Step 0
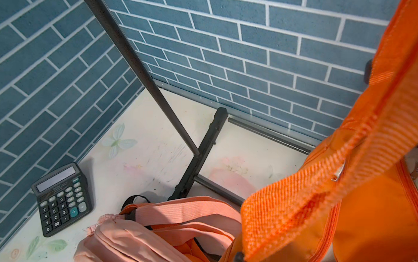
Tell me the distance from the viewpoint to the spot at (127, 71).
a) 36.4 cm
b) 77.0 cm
b) 77.0 cm
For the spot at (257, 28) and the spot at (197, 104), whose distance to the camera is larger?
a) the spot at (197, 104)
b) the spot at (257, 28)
a) the spot at (197, 104)
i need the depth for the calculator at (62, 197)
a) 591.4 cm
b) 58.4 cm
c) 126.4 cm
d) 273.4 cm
b) 58.4 cm
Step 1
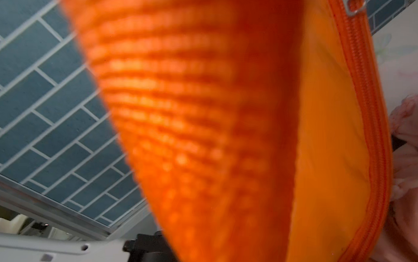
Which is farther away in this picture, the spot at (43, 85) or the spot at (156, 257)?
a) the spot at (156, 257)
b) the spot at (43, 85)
b) the spot at (43, 85)
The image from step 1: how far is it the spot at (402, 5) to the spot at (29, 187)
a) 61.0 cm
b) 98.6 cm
b) 98.6 cm
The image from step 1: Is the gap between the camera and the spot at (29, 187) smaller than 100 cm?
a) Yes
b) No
a) Yes
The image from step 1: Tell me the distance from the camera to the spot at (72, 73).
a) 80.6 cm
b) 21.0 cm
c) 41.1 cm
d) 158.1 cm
c) 41.1 cm
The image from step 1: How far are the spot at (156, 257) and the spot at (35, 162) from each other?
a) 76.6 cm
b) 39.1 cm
b) 39.1 cm
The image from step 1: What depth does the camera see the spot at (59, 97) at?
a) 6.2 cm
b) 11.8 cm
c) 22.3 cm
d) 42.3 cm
d) 42.3 cm
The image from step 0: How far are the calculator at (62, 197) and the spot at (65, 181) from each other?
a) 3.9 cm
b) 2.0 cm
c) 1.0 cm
a) 3.9 cm
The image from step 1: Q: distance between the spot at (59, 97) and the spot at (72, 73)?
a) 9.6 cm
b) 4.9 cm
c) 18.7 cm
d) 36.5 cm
b) 4.9 cm
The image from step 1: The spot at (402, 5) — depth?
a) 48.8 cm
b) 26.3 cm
a) 48.8 cm
